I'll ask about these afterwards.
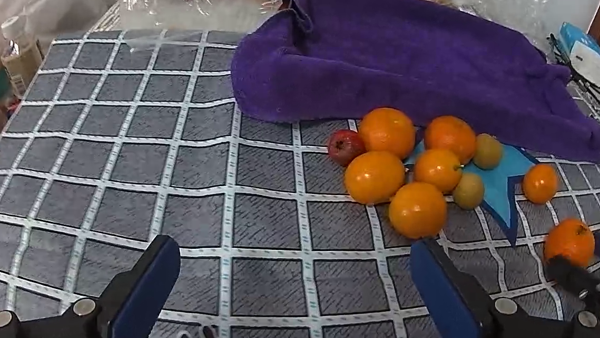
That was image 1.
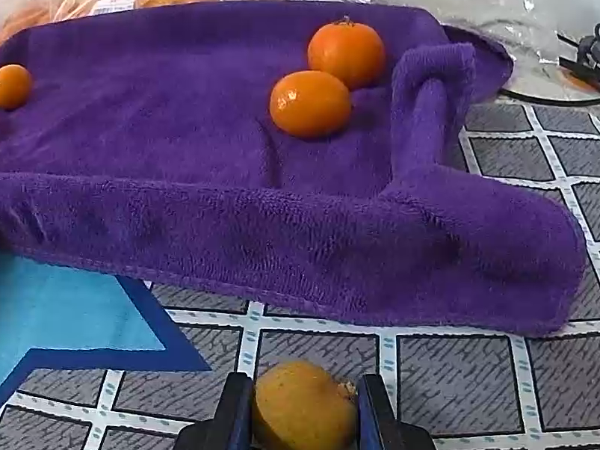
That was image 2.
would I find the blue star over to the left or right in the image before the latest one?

right

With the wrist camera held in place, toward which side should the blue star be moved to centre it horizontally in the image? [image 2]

right

